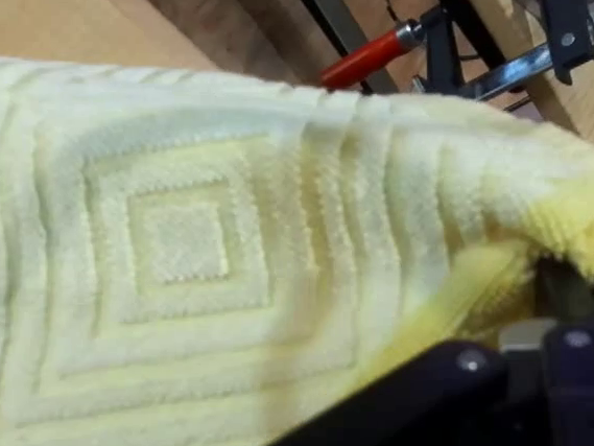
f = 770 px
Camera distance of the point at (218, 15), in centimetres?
162.0
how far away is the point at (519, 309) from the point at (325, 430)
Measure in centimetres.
8.3
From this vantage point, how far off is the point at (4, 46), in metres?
0.309
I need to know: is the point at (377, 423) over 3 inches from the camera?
Yes.
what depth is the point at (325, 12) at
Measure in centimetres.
173.6
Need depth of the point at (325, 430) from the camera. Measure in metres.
0.104
